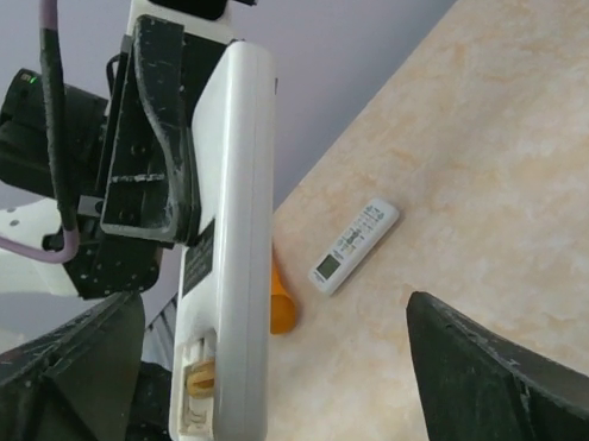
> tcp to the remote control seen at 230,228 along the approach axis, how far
1.6 cm
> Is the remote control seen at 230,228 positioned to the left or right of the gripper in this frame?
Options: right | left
left
